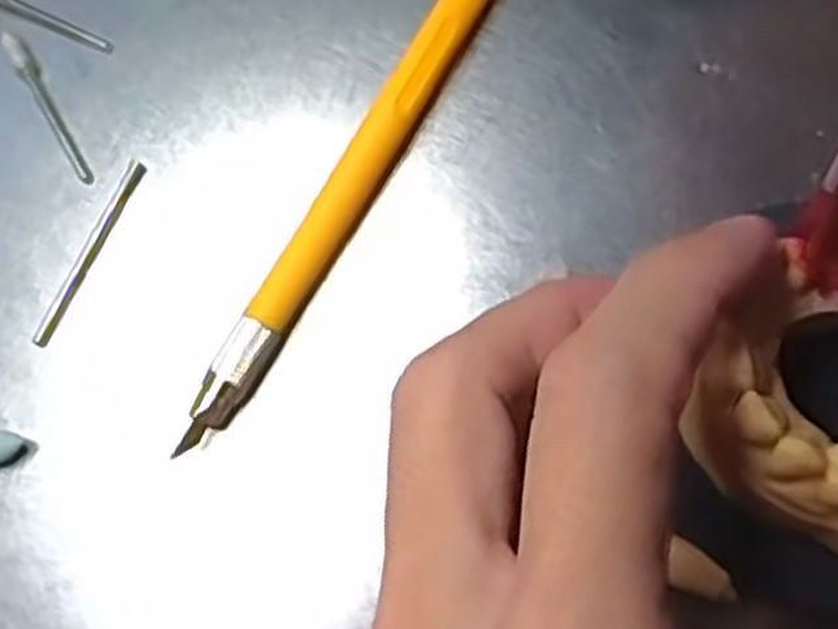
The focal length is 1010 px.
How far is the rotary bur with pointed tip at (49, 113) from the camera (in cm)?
22.7
